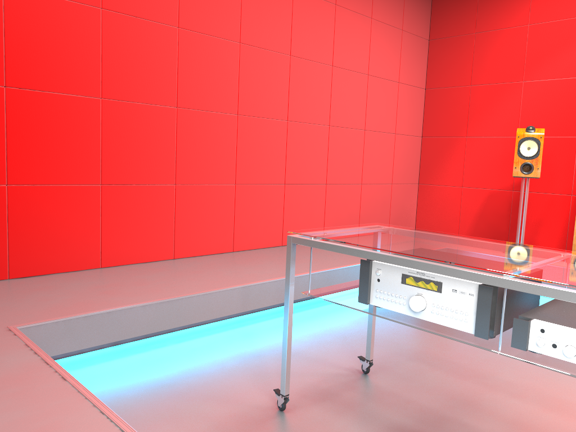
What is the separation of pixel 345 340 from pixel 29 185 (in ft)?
6.16

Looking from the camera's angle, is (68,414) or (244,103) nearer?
(68,414)

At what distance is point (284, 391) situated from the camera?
1849 millimetres

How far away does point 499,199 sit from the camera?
475 centimetres

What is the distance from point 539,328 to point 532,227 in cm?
369

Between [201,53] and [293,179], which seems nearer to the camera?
[201,53]

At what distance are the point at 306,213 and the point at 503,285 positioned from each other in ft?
9.77

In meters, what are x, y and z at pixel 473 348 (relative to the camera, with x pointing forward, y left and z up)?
(2.63, -0.98, -0.70)

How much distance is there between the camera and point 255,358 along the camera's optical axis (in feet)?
7.81

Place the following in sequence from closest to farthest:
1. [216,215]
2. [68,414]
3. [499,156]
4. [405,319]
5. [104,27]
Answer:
[68,414] → [405,319] → [104,27] → [216,215] → [499,156]

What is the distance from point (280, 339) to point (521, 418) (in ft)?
3.91

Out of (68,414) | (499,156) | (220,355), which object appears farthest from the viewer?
(499,156)

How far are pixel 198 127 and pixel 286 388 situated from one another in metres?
2.04

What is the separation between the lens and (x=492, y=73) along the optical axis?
4.75 metres

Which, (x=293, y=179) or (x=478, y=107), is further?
(x=478, y=107)

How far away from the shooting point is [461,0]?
194 inches

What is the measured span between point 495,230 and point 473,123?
1066mm

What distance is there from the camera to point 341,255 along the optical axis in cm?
377

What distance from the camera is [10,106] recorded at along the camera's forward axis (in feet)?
8.39

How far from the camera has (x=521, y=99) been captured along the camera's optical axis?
4.57 m

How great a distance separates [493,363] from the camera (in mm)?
2441

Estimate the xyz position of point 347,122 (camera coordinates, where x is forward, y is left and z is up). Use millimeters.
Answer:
(4438, -533, 833)

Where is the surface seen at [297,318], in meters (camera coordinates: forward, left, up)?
(3.01, -0.06, -0.62)
